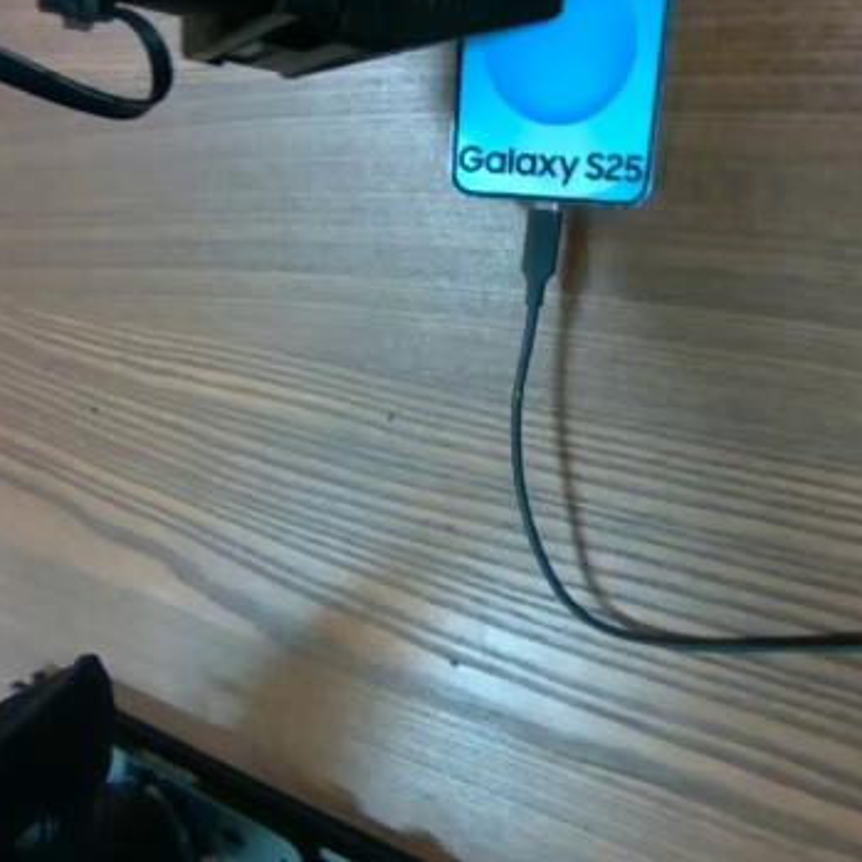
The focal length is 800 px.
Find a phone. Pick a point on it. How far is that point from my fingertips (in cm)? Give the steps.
Where the fingertips would meet: at (499, 709), depth ≈ 9.5 cm
Phone: at (561, 80), depth ≈ 26.9 cm
Forward = object depth - fingertip depth = 26.9 - 9.5 = 17.4 cm
Right of the fingertips ≈ 2.1 cm
Down from the fingertips ≈ -14.8 cm
Total distance = √(forward² + right² + down²) = √(17.4² + 2.1² + (-14.8)²) = 22.9 cm
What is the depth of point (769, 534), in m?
0.275
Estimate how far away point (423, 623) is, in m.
0.354
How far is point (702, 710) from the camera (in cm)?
29.8
